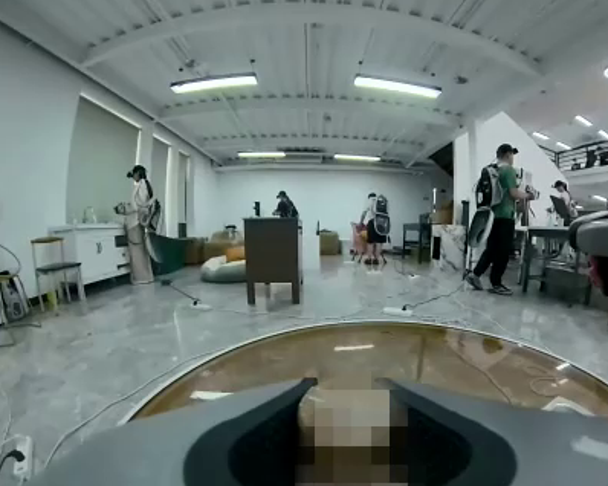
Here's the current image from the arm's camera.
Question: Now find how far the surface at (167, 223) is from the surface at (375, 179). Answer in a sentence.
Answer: That's roughly 16.0 ft.

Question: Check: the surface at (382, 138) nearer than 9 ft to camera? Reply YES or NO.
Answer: NO

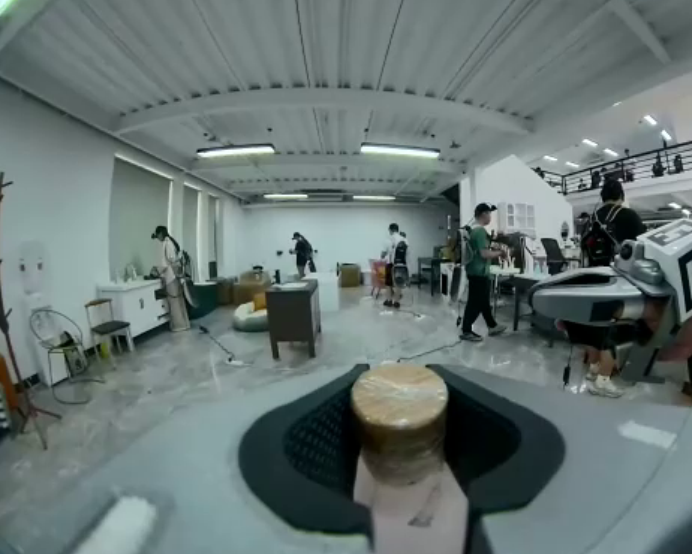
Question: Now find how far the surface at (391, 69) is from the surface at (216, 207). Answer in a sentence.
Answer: That's roughly 18.0 ft.

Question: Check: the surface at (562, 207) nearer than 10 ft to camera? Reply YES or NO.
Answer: NO

